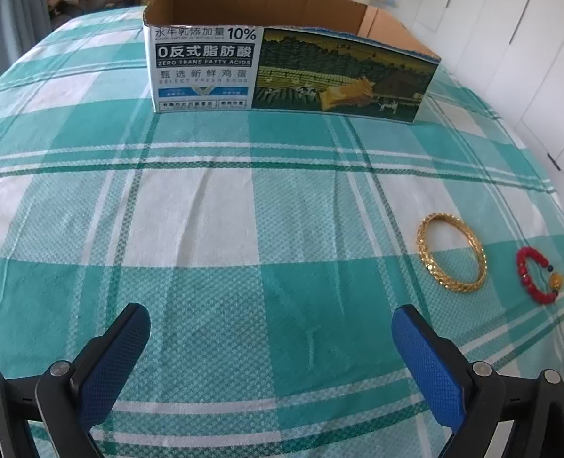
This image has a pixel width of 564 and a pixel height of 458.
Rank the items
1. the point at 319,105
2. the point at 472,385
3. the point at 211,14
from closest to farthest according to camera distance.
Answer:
the point at 472,385 → the point at 319,105 → the point at 211,14

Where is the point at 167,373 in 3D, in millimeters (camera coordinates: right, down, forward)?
(-51, 65, 112)

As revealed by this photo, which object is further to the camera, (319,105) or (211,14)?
(211,14)

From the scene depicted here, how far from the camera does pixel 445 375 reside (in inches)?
2.61

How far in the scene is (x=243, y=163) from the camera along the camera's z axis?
0.651ft

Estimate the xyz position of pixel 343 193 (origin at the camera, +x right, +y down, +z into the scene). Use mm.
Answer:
(44, -25, 201)

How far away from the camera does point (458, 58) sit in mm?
1756

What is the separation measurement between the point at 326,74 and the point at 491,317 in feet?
0.768

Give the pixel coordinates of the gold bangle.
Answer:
(451, 257)

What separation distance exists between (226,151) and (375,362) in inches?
6.63

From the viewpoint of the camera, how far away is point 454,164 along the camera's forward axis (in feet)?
0.866

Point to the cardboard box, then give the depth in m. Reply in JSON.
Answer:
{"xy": [291, 67], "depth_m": 0.212}

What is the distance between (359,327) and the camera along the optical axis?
14.4 centimetres

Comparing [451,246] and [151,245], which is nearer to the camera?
[151,245]

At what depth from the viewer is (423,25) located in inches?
79.68

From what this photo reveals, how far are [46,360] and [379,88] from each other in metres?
0.325

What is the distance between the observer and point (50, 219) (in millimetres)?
141

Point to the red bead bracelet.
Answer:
(537, 275)

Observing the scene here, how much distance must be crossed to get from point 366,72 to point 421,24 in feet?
9.390

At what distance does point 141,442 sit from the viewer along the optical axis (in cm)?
8.9
